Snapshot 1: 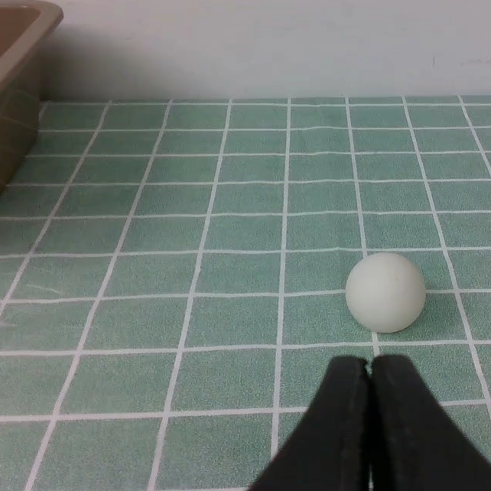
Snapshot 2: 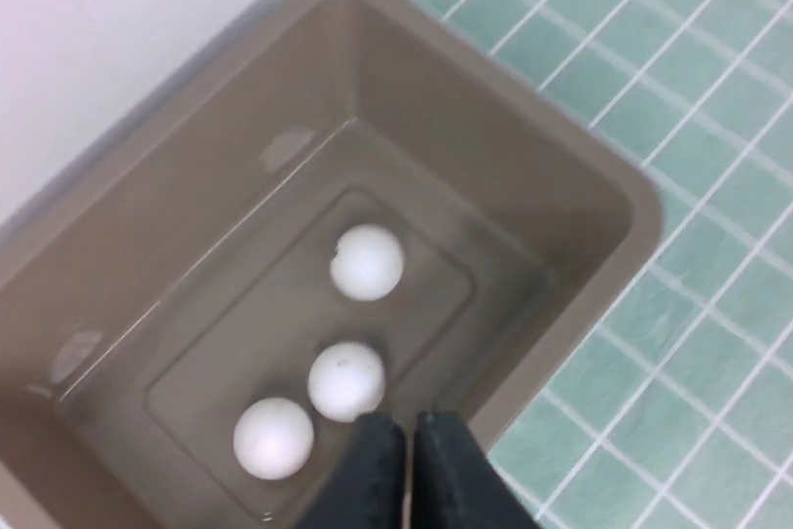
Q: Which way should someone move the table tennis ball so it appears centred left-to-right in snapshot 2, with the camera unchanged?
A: right
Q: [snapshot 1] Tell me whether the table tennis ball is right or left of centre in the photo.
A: right
